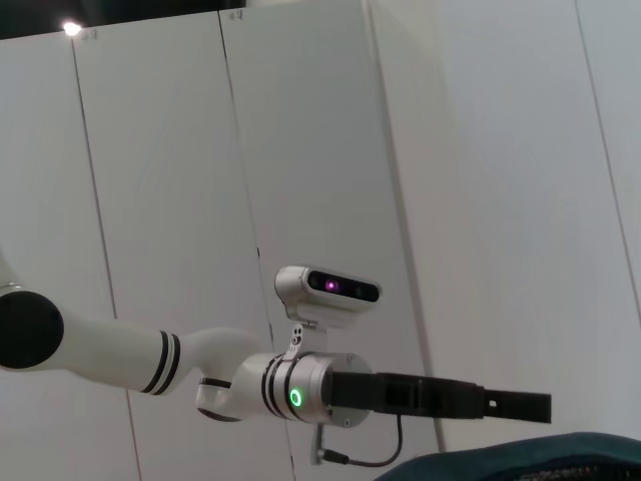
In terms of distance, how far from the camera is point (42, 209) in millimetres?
1428

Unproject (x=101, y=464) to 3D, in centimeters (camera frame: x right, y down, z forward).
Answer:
(-51.6, 50.9, 140.2)

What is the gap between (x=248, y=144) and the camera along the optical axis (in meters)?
1.440

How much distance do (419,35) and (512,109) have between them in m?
0.366

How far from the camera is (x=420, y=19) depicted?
3.753 ft

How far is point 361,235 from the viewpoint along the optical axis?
4.670 ft

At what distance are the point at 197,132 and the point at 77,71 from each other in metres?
0.321

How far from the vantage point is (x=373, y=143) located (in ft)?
4.718

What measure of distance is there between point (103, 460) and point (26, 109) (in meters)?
0.837

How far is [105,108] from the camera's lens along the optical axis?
144.6 cm

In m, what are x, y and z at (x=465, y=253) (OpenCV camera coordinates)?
(0.248, 0.019, 1.089)

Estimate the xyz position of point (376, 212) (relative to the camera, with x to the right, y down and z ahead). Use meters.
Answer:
(0.116, -0.070, 1.427)

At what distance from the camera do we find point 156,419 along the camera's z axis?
4.591 feet

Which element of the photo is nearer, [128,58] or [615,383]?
[615,383]

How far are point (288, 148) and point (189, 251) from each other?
0.336 meters

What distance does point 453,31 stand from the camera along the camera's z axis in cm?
101.2

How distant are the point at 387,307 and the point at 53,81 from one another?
0.951 m

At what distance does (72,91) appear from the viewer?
1.449m

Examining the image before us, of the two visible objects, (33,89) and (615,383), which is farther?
(33,89)

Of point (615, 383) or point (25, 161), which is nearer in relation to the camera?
point (615, 383)

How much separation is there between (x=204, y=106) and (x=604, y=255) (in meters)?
1.017
